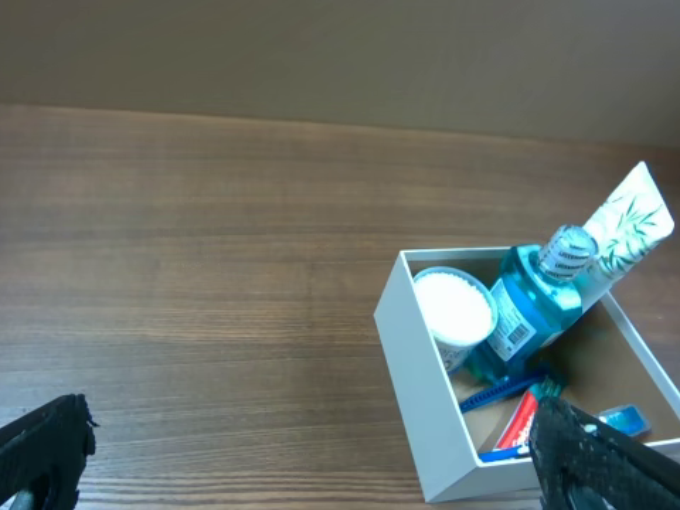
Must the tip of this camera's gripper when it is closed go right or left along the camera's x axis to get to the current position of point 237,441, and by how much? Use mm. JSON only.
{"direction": "left", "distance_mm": 79}

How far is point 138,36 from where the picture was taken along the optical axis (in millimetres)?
560

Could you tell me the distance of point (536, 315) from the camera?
38.3cm

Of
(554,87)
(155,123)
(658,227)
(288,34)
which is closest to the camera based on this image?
(658,227)

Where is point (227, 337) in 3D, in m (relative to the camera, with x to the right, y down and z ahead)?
(-0.109, 0.080, 0.438)

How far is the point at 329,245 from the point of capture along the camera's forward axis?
0.537 metres

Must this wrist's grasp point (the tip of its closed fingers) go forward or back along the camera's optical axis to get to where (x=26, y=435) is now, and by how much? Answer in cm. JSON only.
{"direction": "back", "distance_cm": 2.3}

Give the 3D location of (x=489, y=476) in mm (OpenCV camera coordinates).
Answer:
(103, 154, 323)

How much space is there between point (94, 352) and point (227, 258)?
162 mm

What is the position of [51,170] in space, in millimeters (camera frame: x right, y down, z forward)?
(-354, -104, 542)

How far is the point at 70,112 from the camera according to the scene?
61.8 cm

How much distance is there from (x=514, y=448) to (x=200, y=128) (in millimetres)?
545

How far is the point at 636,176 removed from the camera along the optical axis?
356mm

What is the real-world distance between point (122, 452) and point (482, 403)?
0.314 m

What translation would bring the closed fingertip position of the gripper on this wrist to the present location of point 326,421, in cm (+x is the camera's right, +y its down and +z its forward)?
(-0.5, 11.2, 30.8)

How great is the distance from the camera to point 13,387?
14.65 inches

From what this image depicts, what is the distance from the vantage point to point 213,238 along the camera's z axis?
0.515m

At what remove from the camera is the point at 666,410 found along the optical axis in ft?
1.206

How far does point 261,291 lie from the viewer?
1.574 feet

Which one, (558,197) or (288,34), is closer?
(288,34)

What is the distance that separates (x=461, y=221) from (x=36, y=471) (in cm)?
57.2

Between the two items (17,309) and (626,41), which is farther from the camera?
(626,41)

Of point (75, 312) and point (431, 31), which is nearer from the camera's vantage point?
point (75, 312)

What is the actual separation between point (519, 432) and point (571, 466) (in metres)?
0.357

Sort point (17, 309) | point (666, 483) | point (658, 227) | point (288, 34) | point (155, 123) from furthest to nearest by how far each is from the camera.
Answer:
point (155, 123) > point (288, 34) > point (17, 309) > point (658, 227) > point (666, 483)

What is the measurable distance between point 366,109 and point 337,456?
0.489 meters

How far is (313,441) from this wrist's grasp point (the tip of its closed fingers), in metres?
0.320
